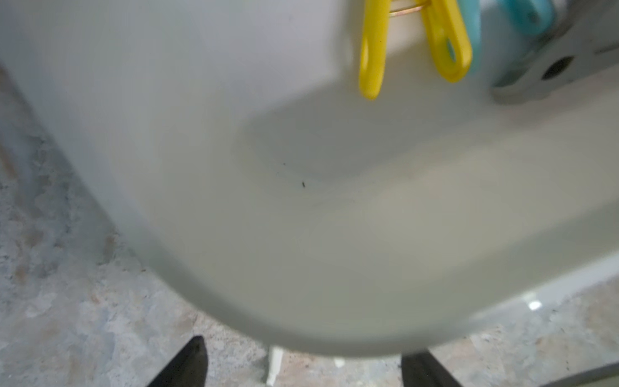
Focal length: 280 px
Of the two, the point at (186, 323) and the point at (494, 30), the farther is the point at (186, 323).
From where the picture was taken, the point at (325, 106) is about 107 mm away.
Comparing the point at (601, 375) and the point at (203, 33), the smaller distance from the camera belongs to the point at (203, 33).
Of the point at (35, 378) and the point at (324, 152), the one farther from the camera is the point at (35, 378).
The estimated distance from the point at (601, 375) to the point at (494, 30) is 187 mm.
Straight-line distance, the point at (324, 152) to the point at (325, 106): 16 mm.
